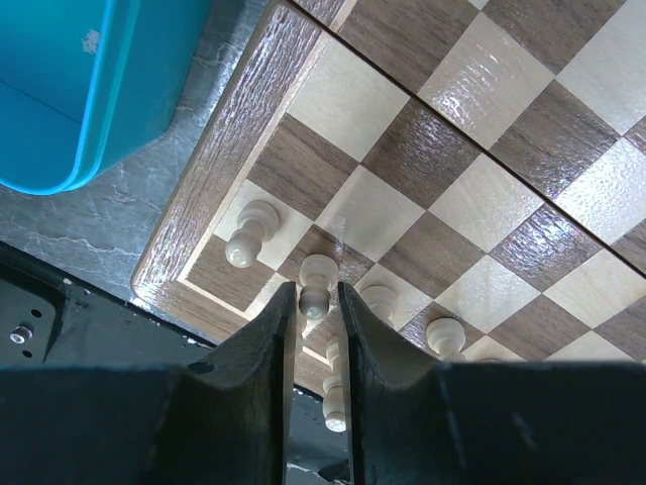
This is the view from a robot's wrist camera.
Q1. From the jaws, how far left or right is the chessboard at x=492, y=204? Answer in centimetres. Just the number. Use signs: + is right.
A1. 6.4

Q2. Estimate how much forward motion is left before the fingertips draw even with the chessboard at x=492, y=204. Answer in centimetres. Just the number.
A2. 1.8

